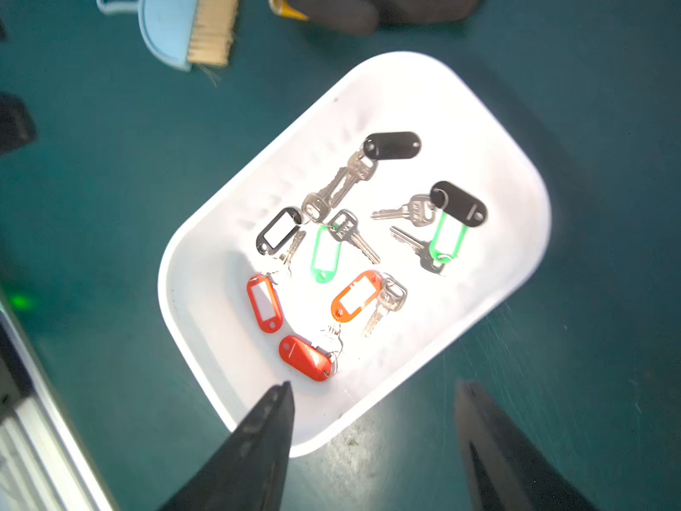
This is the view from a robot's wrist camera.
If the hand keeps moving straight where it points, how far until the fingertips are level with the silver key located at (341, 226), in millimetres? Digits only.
167
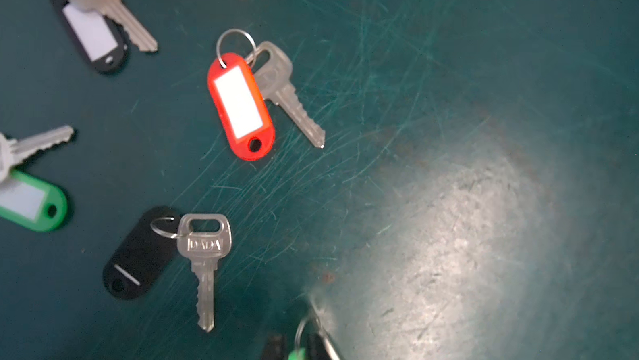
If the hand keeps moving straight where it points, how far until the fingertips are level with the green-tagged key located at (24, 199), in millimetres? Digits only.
48
